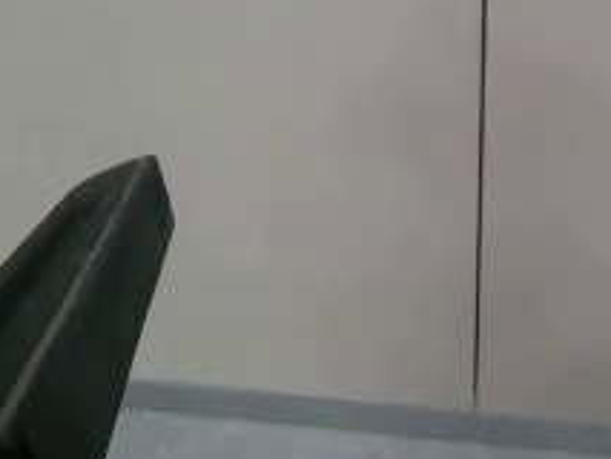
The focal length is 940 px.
Q1. Determine whether the cabinet doors at column 483, row 38 is positioned farther from the camera than point column 457, row 291. Yes or no?
A1. no

Q2. For my depth test, please say which of point column 271, row 133 and point column 603, row 53 is the farther object.
A2. point column 271, row 133

Q3. What distance separates point column 271, row 133 from the cabinet doors at column 483, row 38? Answer in centimetres.
A3. around 15.1 cm

Q4. Point column 311, row 142 — depth? Answer in centimetres.
A4. around 60.3 cm

